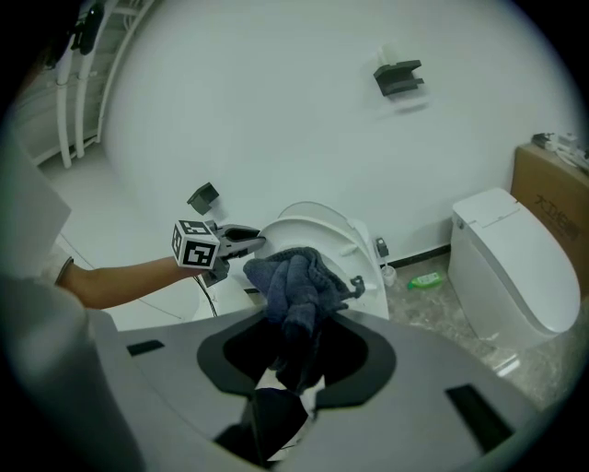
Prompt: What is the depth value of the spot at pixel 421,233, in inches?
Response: 26.8

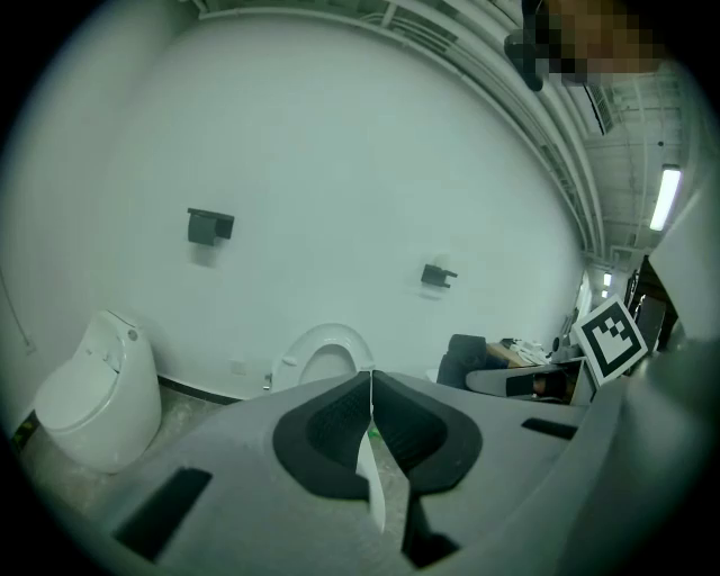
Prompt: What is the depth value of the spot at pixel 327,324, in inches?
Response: 21.1

